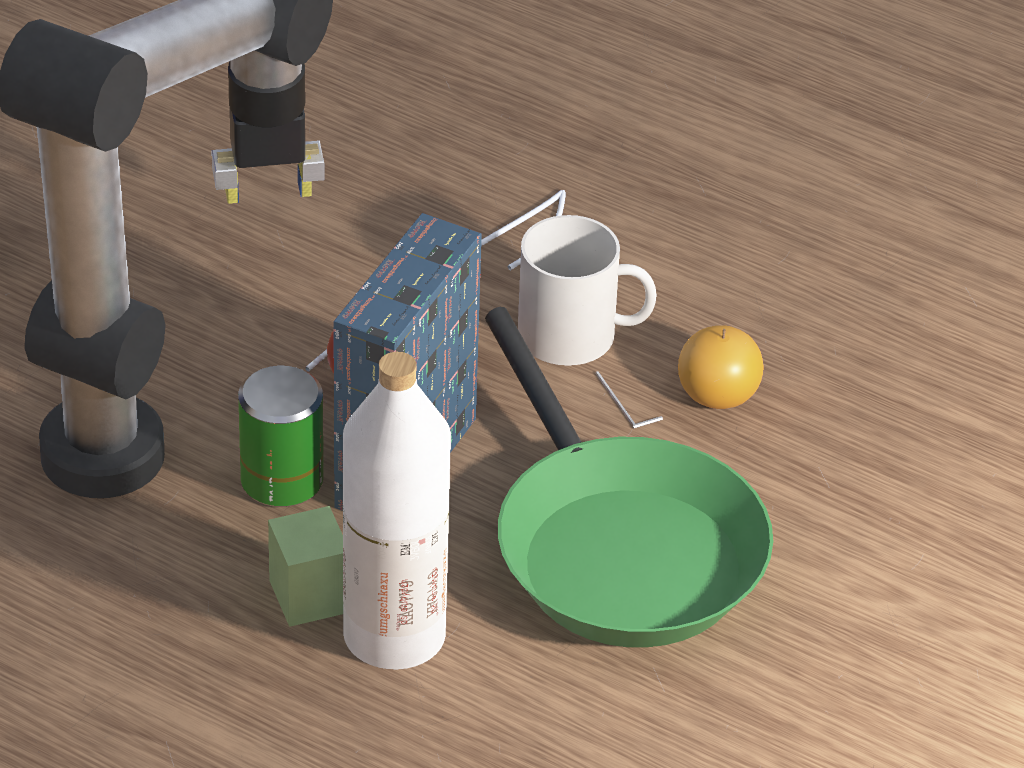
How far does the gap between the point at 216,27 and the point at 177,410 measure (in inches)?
15.44

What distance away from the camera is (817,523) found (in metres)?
3.269

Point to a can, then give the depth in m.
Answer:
[281,436], 3.200 m

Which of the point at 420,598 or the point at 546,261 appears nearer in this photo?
the point at 420,598

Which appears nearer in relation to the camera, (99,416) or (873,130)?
(99,416)

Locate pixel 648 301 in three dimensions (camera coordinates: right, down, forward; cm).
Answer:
(12.6, -7.6, 339.7)

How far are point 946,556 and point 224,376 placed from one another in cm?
68.4

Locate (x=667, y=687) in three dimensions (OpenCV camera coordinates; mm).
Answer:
(132, 258, 3117)

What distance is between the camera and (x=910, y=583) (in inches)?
126.65

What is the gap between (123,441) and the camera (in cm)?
325.7

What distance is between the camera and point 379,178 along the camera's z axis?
3605 mm

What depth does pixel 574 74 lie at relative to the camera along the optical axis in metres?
3.737

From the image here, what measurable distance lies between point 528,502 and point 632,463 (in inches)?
4.23

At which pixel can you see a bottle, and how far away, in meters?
(395, 521), 3.004 meters

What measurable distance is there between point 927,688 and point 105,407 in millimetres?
755

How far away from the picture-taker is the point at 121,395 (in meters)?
3.183

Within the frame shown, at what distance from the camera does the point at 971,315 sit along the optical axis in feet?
11.422

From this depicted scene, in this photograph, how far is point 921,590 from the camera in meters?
3.211

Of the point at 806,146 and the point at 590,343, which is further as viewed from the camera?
the point at 806,146
